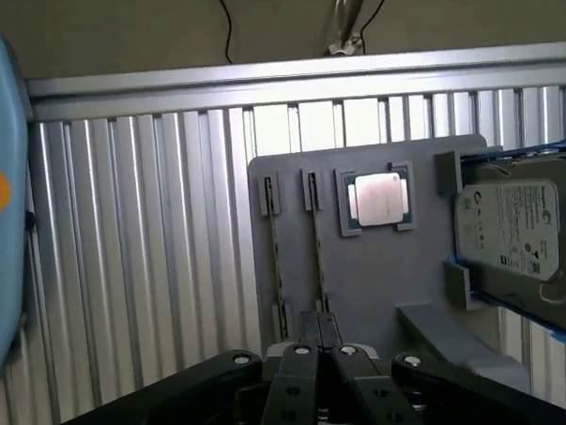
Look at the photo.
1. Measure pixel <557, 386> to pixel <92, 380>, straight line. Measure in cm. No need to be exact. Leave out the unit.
43
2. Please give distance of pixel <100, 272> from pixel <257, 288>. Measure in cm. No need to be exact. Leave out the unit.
14
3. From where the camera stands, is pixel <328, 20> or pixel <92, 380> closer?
pixel <92, 380>
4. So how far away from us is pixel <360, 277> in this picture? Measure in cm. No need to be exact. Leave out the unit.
32
